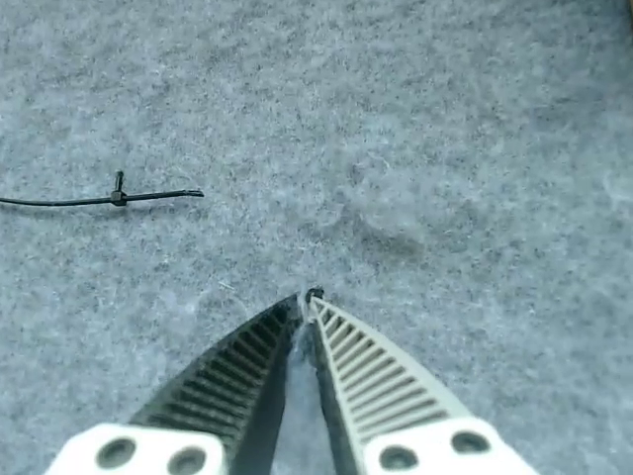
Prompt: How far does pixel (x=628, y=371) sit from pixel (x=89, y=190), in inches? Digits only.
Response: 8

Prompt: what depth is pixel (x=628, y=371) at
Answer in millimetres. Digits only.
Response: 127

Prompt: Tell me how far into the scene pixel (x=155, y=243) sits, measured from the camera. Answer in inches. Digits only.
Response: 7

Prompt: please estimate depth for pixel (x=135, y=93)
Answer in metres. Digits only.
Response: 0.18

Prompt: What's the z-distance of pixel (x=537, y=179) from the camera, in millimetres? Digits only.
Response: 143

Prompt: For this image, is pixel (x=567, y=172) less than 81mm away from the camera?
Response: Nope.

